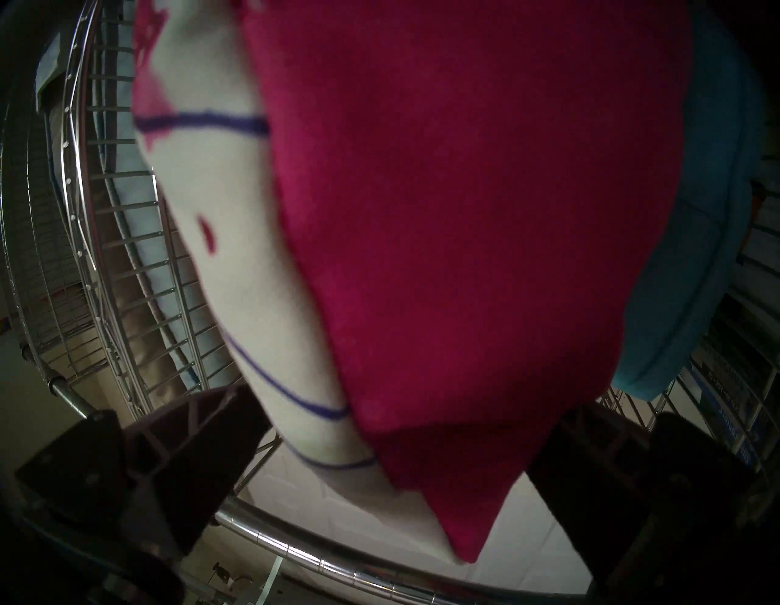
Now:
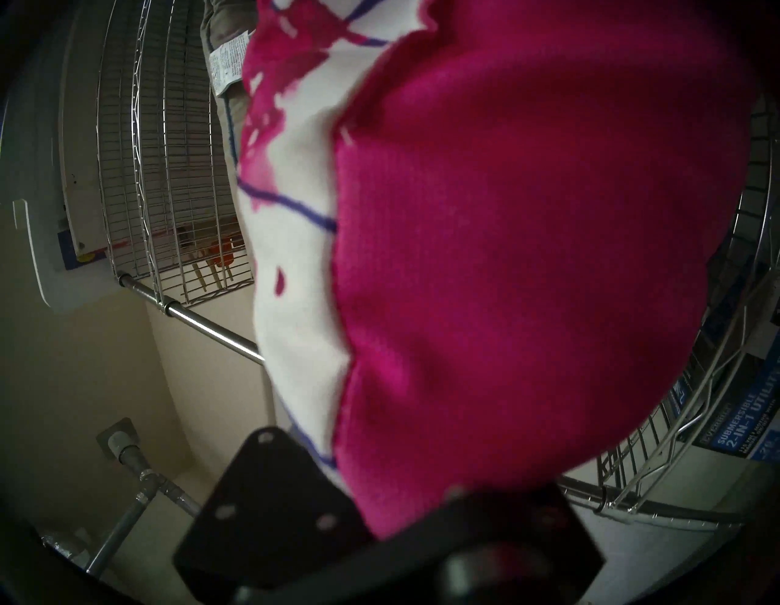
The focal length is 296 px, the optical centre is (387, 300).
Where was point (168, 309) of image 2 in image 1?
[52, 387]
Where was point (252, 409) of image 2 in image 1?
hidden
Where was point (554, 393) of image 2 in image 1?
moved
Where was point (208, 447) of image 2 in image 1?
hidden
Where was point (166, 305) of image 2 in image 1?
[50, 381]
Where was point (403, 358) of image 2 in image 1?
moved
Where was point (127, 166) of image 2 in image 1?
[17, 221]
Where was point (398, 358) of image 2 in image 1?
moved
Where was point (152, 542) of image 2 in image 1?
out of view
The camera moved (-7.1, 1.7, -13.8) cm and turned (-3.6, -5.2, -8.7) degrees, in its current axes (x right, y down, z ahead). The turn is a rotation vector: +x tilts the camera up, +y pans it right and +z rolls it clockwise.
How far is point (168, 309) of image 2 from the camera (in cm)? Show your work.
Same point in image 1: (52, 387)
Lens distortion: too large to triangulate
Depth ≈ 50.2 cm
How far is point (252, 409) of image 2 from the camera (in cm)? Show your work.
Same point in image 1: hidden, so can't triangulate
Depth ≈ 149.8 cm
